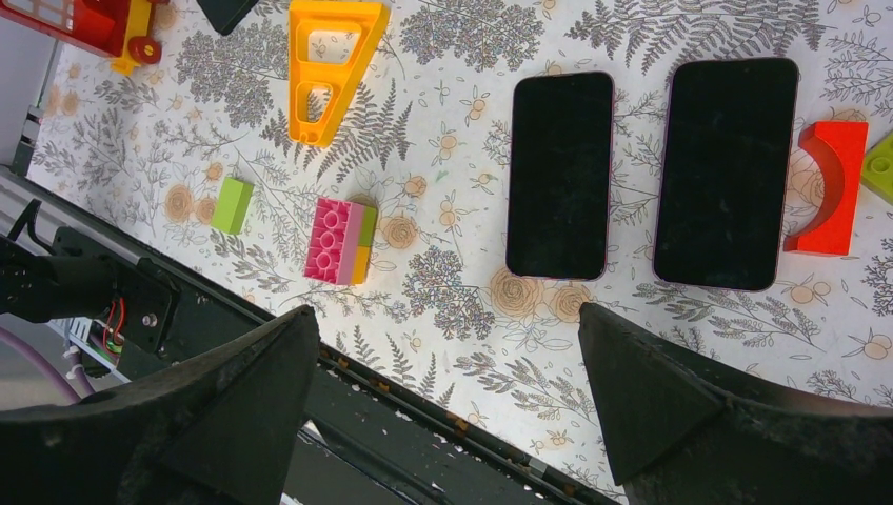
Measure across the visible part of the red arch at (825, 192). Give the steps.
True span ≈ 7.6 cm
Edge pixels: (817, 253), (835, 121)
Span in the image = √((835 − 817)² + (253 − 121)²) = 133 px
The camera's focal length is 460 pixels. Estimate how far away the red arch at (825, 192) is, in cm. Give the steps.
Depth = focal length × true span ÷ span in the image = 460 × 7.6 ÷ 133 = 26.3 cm
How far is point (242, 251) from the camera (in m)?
0.431
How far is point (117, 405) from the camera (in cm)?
6.7
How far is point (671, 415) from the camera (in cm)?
8.7
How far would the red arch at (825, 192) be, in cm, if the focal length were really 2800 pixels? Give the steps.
Depth = focal length × true span ÷ span in the image = 2800 × 7.6 ÷ 133 = 160.0 cm
